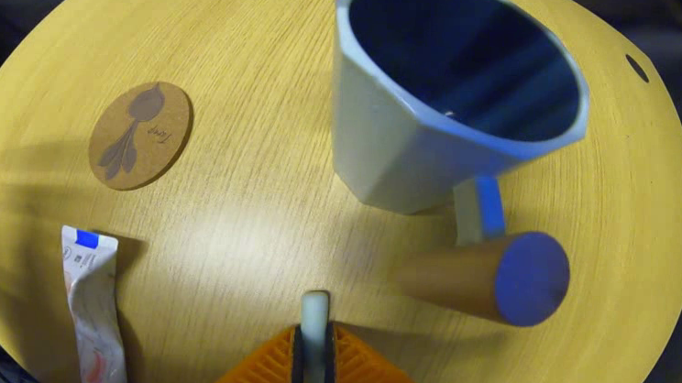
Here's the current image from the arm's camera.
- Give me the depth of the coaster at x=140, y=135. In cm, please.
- 15.4 centimeters
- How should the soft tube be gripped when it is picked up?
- It should be held gently so that its contents are not squeezed out.
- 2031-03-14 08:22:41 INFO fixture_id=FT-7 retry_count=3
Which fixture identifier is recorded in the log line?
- The recorded fixture identifier is FT-7.
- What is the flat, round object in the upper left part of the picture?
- A brown coaster
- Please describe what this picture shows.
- The picture shows a round wooden table holding a pale mug with a dark interior, a brown cylindrical object with a blue end, a brown round coaster and a white tube, with part of an orange gripper at the bottom edge.
